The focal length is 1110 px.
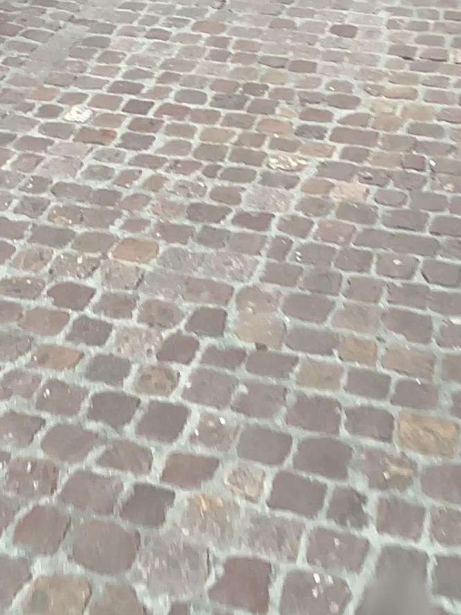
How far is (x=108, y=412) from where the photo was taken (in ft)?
7.16

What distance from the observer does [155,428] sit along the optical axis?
2.15 m

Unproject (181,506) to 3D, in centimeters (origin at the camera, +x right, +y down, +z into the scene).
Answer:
(-9, 34, 199)

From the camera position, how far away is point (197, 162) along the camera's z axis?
3.01m

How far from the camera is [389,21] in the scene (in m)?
3.85

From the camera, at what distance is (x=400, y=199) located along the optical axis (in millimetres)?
2862

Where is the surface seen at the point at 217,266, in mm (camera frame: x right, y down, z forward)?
(-30, -95, 2598)

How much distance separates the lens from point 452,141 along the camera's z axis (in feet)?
10.3

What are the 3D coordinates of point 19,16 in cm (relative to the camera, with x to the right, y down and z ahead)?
(-75, -103, 381)

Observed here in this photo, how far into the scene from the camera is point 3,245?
265 centimetres

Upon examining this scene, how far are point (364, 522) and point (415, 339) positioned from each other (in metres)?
0.53

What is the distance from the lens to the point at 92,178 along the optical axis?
2.92 meters

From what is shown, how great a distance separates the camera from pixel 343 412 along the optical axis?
7.22 feet
